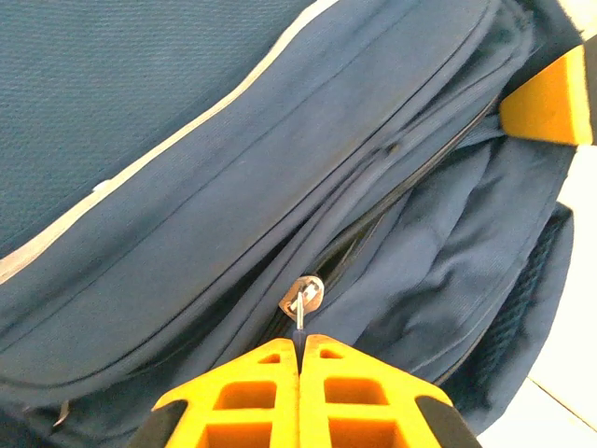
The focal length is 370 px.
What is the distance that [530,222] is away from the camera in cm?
15.1

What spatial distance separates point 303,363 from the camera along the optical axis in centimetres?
7.6

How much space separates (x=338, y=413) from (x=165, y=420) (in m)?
0.028

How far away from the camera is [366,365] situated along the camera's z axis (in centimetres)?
7.4

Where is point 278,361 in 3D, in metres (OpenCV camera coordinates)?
(-0.004, 0.030, 0.080)

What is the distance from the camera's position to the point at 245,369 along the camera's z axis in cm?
7.5

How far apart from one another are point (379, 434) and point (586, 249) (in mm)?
254

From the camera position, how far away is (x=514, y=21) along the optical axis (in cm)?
13.1

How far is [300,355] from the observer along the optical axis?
82mm

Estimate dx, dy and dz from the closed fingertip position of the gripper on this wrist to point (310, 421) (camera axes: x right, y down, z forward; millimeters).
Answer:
(0, -4, -36)

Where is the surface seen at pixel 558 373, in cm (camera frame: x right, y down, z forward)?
(14.1, 8.0, 19.4)

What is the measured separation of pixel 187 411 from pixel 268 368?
19 millimetres

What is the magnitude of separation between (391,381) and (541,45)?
13.1cm

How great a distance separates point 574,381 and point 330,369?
0.643ft

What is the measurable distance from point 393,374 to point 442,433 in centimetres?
1.7

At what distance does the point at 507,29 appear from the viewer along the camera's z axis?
132 millimetres

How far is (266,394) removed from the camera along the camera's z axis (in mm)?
72

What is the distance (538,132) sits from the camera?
13.6 cm

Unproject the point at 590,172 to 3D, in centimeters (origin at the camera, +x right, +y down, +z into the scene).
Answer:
(20.9, -3.7, 25.6)
